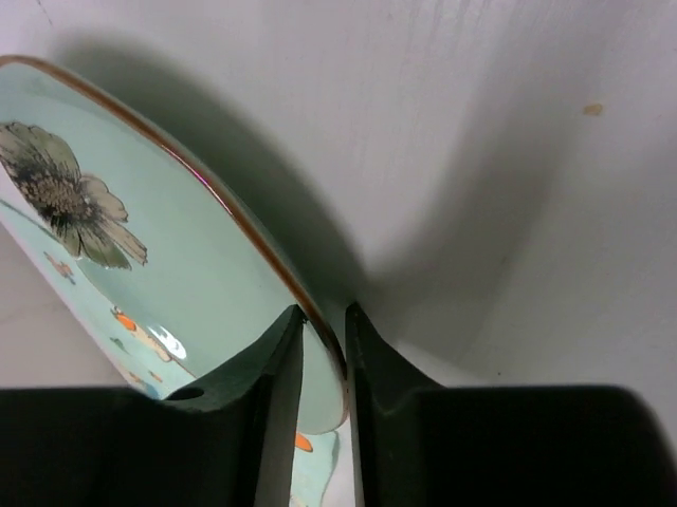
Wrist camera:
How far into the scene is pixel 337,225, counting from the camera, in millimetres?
126mm
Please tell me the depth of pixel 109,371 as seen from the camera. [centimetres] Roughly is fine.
75cm
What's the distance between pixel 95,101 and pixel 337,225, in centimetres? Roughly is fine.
8cm
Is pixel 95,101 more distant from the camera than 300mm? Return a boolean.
false
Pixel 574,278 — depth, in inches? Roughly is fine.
4in
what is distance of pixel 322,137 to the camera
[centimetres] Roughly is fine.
11cm
